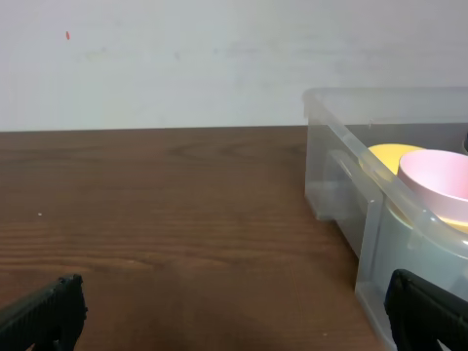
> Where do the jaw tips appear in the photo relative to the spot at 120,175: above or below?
Below.
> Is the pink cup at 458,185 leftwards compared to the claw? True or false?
False.
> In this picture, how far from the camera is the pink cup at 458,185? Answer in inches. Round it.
9 inches.
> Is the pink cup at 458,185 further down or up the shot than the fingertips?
Up.
